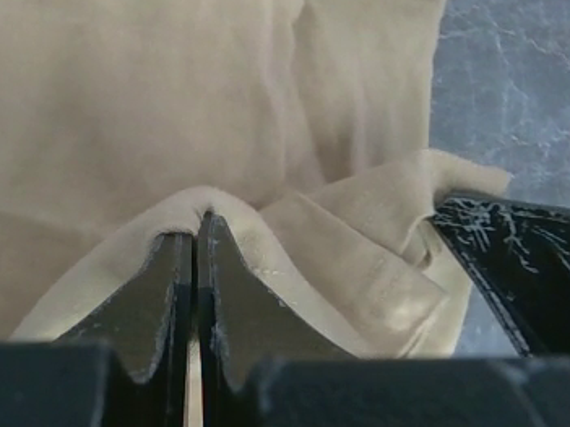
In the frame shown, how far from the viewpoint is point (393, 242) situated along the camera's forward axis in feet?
0.686

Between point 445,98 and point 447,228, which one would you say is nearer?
point 447,228

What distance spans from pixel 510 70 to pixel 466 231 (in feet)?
0.531

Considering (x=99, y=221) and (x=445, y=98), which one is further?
(x=445, y=98)

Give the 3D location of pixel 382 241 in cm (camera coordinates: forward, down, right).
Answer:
(21.0, 0.8, 3.0)

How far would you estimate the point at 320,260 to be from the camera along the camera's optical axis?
0.213 meters

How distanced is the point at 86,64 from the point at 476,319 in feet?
0.777

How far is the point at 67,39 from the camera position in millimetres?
192

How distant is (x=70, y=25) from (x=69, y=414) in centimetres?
18.2

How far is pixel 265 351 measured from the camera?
0.077m

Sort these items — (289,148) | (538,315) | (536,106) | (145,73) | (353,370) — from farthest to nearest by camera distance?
(536,106) → (289,148) → (145,73) → (538,315) → (353,370)

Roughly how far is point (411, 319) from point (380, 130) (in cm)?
8.7

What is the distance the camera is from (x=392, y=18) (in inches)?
10.28

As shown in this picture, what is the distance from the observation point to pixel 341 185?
0.718 feet

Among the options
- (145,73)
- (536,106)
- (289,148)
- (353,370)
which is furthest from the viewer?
(536,106)

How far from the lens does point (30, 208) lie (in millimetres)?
201

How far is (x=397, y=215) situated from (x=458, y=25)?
13.8cm

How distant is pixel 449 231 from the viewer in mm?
206

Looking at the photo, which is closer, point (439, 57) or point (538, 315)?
point (538, 315)

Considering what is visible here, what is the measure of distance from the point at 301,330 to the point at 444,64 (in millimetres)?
244

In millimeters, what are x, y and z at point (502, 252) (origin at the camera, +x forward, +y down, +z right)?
(195, 11, 62)

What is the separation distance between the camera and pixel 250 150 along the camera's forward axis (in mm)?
235

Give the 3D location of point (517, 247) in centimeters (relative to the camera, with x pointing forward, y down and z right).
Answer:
(19.3, 0.9, 6.6)
